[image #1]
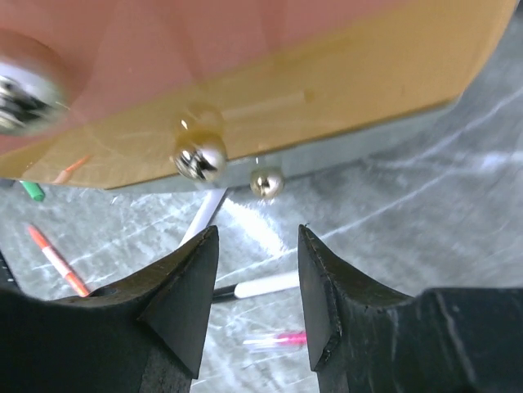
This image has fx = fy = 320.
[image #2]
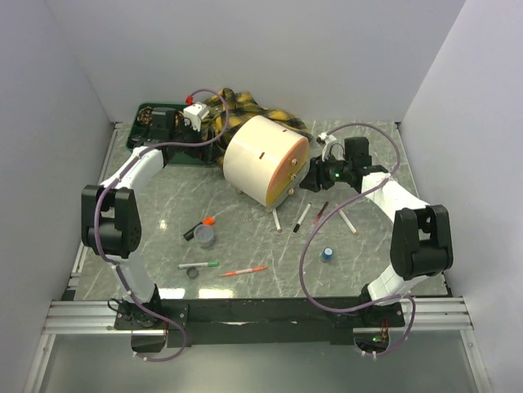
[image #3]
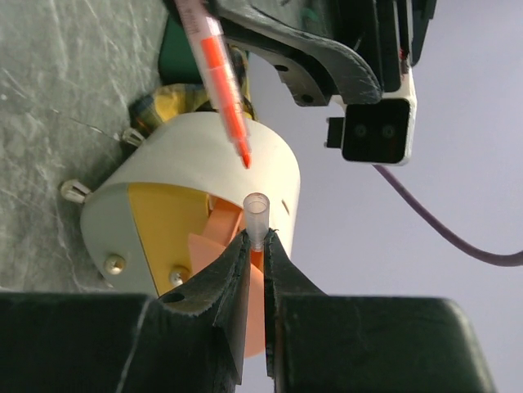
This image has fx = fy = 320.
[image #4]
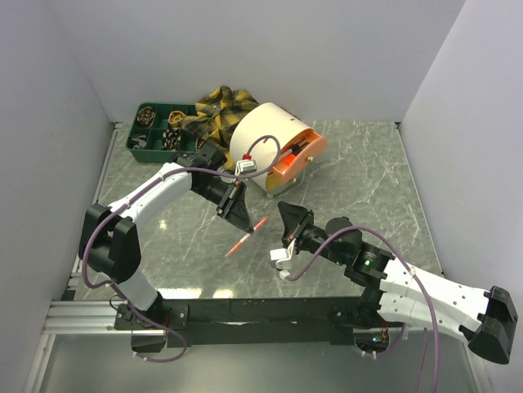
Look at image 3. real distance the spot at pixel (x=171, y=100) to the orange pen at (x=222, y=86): 41.6 cm
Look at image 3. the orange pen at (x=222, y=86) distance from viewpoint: 10.1 cm
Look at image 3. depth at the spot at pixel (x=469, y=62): 68.2 cm
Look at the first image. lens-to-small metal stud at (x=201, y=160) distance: 13.0 cm
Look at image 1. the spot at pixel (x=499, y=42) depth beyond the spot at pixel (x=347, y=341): 16.1 cm
